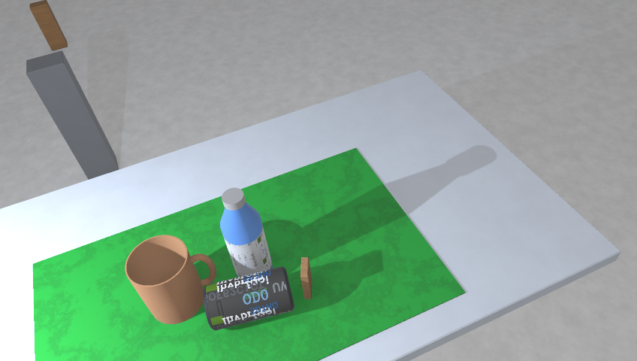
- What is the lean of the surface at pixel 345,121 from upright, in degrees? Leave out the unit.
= 90
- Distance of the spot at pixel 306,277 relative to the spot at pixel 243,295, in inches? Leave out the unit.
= 3.6
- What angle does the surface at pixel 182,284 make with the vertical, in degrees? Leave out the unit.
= 1
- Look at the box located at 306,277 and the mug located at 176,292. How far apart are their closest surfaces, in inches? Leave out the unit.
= 5.1
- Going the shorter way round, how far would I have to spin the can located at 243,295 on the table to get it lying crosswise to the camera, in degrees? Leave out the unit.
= 14
